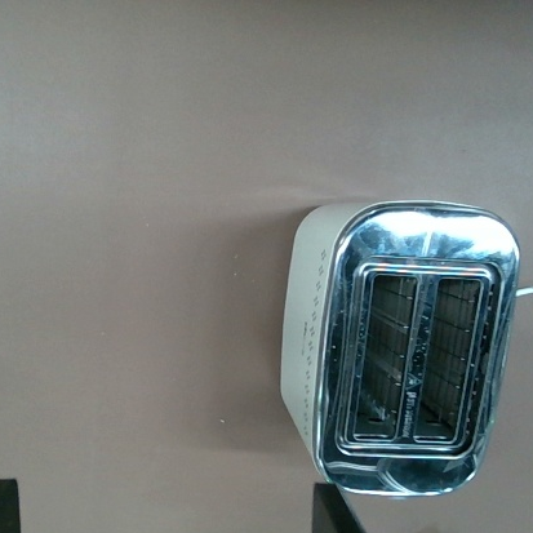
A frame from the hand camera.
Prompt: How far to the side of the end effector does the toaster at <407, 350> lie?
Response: Around 7.1 inches to the right.

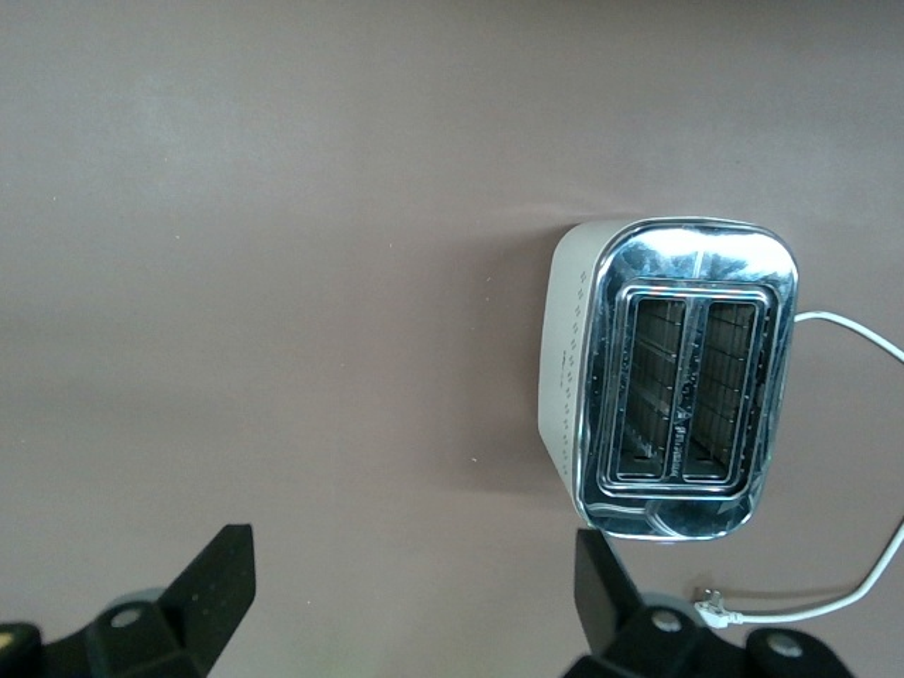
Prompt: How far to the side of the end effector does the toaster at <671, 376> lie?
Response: Around 7.0 inches to the right.

